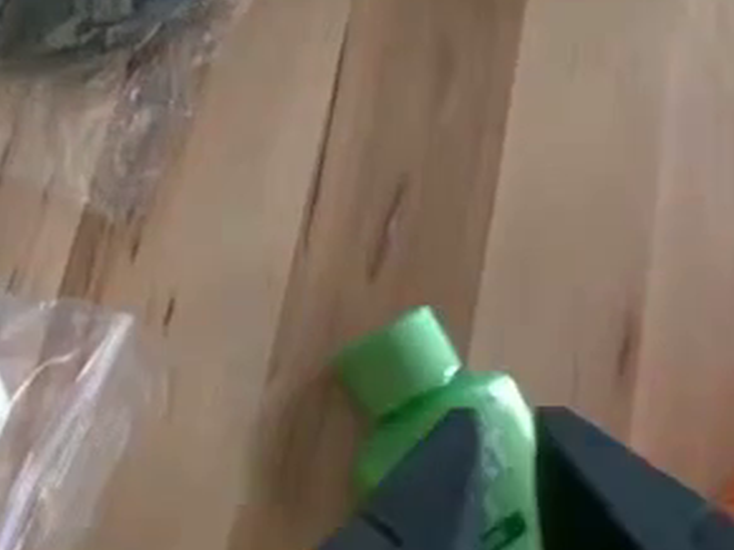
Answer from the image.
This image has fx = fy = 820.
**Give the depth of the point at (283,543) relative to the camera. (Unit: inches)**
6.5in, roughly.

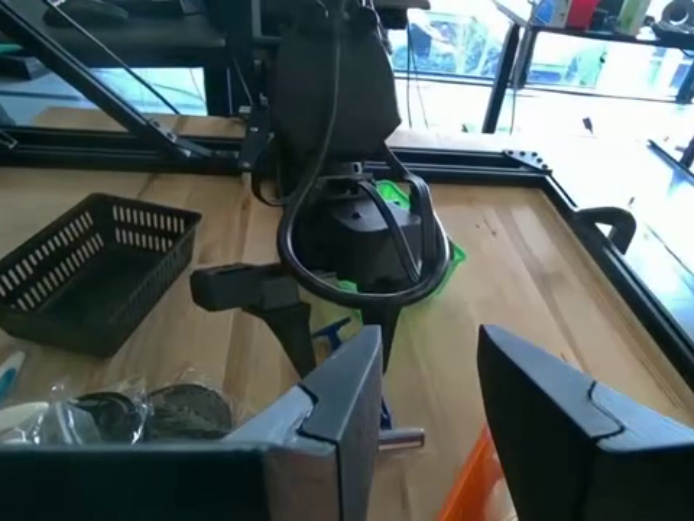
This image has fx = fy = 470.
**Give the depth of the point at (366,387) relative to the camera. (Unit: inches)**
3.0in, roughly.

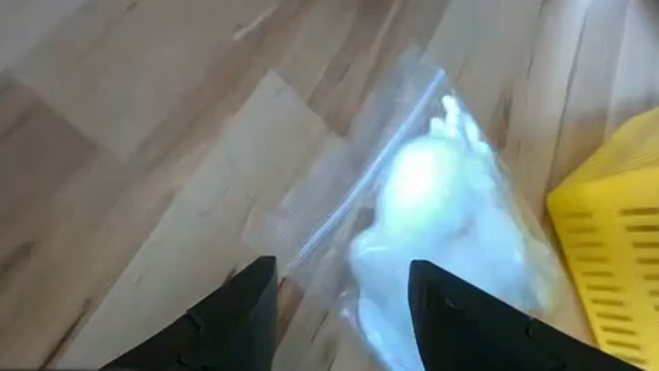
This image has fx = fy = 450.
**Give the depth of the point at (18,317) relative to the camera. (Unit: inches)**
3.2in, roughly.

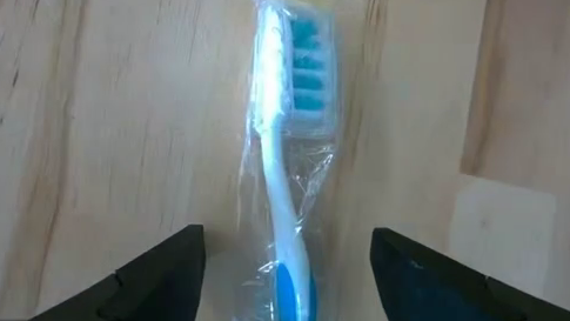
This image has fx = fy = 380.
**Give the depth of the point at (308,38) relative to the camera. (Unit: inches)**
4.1in, roughly.

